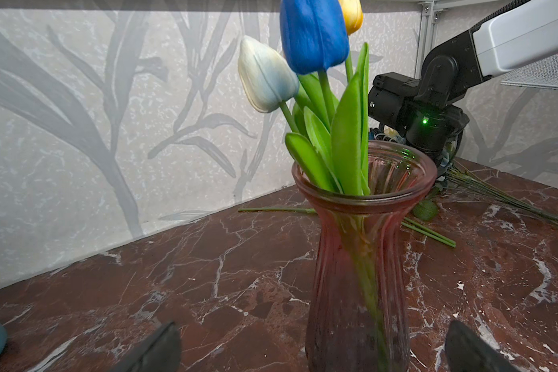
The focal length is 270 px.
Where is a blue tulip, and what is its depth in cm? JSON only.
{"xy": [312, 24], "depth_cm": 11.2}
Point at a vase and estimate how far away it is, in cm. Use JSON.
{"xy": [357, 331], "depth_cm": 21.5}
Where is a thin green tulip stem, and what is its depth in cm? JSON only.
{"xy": [325, 93], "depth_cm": 14.4}
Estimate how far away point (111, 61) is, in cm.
42.7
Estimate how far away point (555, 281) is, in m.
0.369
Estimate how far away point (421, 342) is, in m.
0.305
